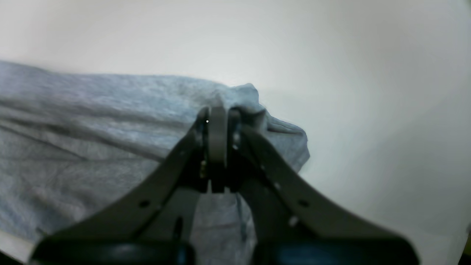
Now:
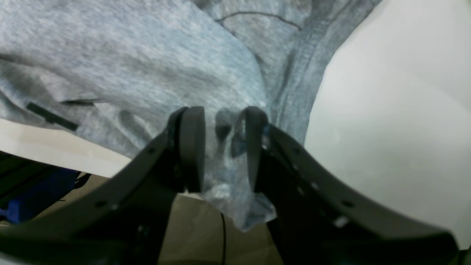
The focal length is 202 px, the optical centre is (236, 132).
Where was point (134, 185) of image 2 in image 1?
on the gripper
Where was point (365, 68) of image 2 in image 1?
hidden
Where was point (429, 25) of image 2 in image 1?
[348, 160]
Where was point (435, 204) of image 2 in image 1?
out of view
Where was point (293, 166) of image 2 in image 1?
on the gripper
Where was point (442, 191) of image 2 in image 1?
out of view
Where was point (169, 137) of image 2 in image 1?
on the gripper
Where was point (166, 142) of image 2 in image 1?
on the gripper
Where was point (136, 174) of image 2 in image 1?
on the gripper
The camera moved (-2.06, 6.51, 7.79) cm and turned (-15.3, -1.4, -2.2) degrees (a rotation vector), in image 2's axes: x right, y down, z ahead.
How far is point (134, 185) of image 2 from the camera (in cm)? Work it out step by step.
Match in image 1: it moves with the camera, so can't triangulate
Depth by eye ≈ 6.3 cm
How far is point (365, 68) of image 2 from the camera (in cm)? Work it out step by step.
Match in image 1: hidden, so can't triangulate
Depth by eye ≈ 17.6 cm
